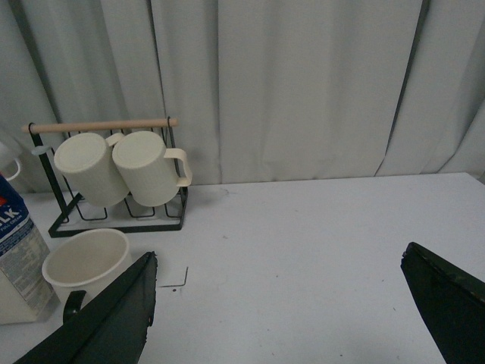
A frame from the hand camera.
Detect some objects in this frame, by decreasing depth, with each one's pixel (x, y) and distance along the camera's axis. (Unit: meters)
black metal dish rack: [170, 216], 0.533 m
cream mug: [85, 159], 0.418 m
cream mug: [143, 160], 0.418 m
cream mug: [89, 261], 0.396 m
milk carton: [24, 293], 0.319 m

